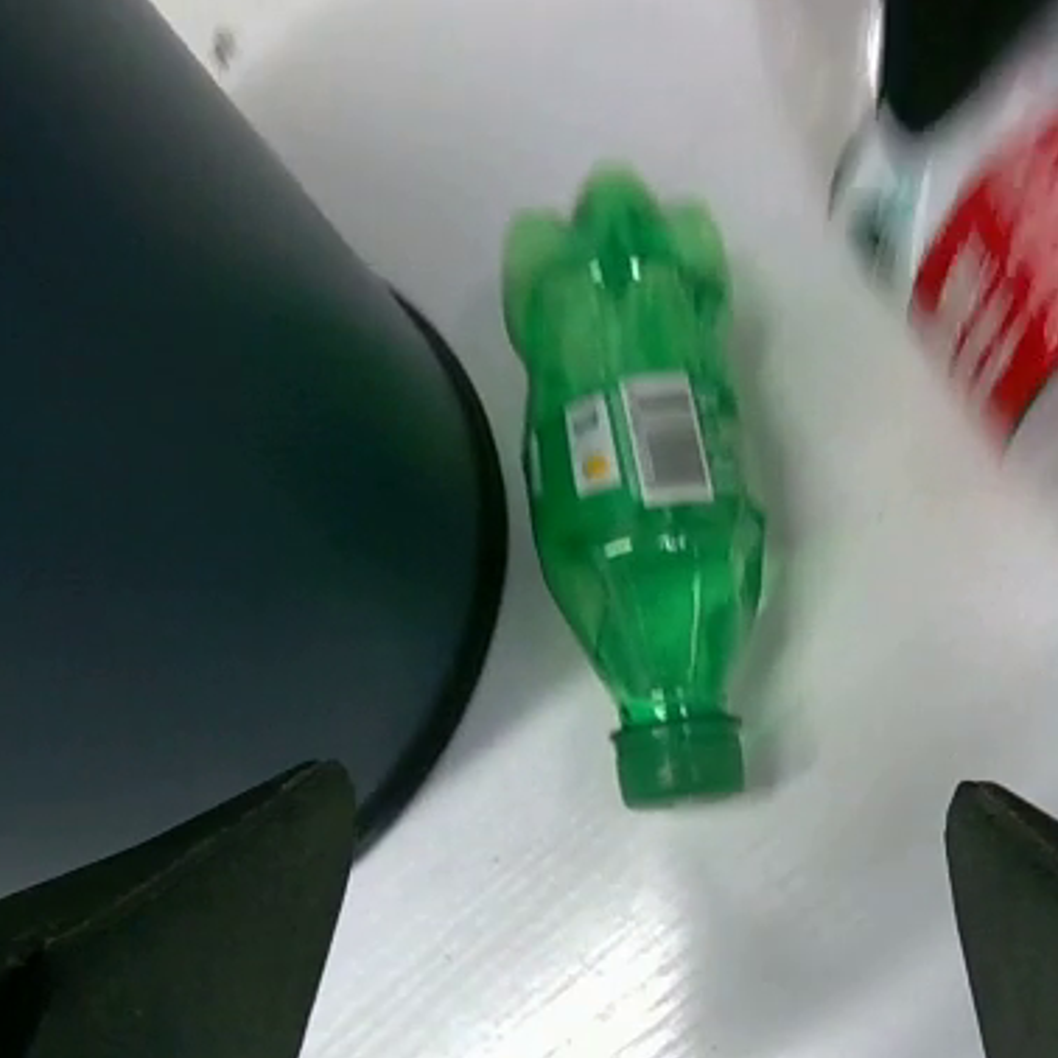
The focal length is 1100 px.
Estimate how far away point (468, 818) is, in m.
0.30
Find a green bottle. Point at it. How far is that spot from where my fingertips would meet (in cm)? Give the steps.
Where the fingertips would meet: at (643, 802), depth: about 14.9 cm
Green bottle: at (642, 502), depth: about 24.9 cm
Ahead = object depth - fingertip depth = 24.9 - 14.9 = 10.0 cm
Right of the fingertips: about -0.4 cm
Down from the fingertips: about -5.7 cm
Distance = sqrt(ahead^2 + right^2 + down^2) = sqrt(10.0^2 + (-0.4)^2 + (-5.7)^2) = 11.5 cm
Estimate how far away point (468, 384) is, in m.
0.33
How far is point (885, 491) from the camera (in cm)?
30.1
